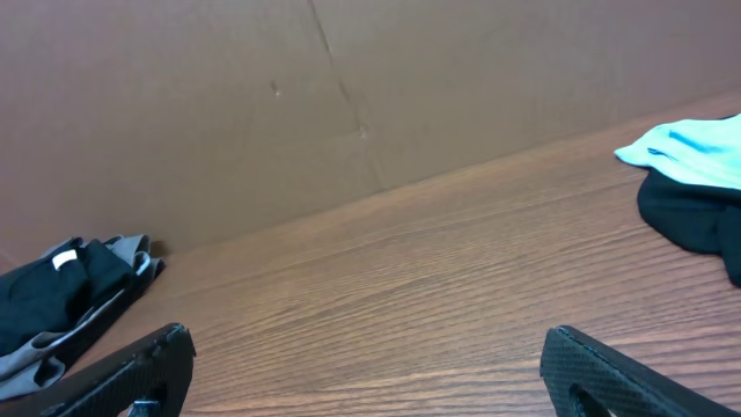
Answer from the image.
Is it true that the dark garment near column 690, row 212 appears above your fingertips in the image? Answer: yes
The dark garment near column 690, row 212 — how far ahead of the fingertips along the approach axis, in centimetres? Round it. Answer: 23 centimetres
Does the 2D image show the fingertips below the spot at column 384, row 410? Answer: no
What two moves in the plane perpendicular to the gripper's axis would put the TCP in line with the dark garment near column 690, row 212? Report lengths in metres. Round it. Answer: 0.29 metres to the right, 0.07 metres down
